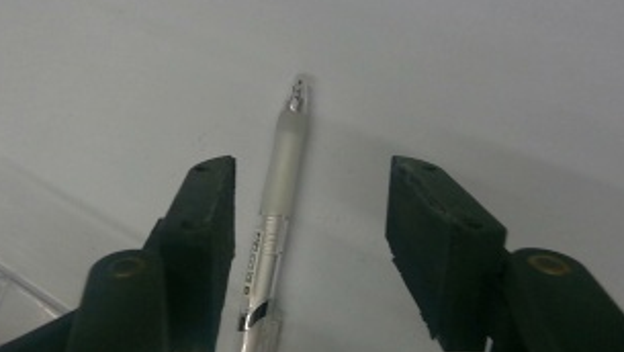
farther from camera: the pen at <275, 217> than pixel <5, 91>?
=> nope
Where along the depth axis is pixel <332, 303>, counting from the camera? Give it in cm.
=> Pixel <332, 303> sits 15.6 centimeters from the camera.
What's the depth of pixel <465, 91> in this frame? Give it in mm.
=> The estimated depth of pixel <465, 91> from the camera is 158 millimeters.
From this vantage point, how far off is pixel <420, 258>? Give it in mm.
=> The distance between the lens and pixel <420, 258> is 87 millimeters.
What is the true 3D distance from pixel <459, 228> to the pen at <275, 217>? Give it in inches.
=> The estimated distance from the pen at <275, 217> to pixel <459, 228> is 3.4 inches.
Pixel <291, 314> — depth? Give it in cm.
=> The range from the camera to pixel <291, 314> is 15.7 centimeters.
